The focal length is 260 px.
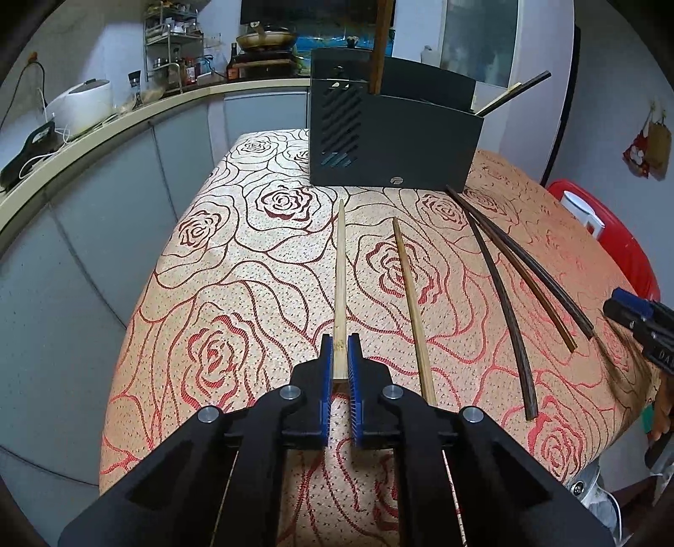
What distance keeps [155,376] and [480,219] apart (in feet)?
1.075

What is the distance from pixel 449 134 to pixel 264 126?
97.7 centimetres

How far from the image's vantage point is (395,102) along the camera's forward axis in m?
0.222

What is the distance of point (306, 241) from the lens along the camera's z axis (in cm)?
21.6

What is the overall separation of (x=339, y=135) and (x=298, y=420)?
0.268 metres

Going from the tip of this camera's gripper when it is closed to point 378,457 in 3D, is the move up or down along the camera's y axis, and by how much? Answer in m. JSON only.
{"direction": "down", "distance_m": 0.052}

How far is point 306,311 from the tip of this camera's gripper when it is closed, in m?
0.042

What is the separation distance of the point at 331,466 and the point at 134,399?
0.392ft

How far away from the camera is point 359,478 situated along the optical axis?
96 millimetres

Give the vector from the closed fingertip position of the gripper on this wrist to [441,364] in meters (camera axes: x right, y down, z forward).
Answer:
(0.063, 0.017, 0.011)

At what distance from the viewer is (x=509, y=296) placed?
0.606ft

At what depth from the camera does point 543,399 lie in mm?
120

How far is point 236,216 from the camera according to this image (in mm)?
240

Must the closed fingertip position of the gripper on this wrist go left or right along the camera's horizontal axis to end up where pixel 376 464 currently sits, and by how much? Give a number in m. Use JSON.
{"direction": "right", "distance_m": 0.019}

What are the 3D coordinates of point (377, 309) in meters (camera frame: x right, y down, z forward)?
(0.027, 0.020, 0.170)

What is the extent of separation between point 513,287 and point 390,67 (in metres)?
0.271

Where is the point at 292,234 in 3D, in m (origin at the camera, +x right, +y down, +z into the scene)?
(-0.038, -0.039, 0.220)

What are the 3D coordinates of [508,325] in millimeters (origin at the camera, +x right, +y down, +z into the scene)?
(129, 34, 162)

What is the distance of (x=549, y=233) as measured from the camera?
27.5 centimetres

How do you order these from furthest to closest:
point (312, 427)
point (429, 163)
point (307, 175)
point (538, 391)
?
point (307, 175) > point (429, 163) > point (538, 391) > point (312, 427)

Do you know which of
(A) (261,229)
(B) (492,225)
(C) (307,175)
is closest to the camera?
(A) (261,229)

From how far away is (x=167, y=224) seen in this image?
28.30 inches

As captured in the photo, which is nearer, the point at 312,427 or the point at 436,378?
the point at 312,427

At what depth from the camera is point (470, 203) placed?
0.972 ft

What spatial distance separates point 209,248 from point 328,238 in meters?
0.104

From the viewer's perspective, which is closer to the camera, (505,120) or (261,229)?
(261,229)
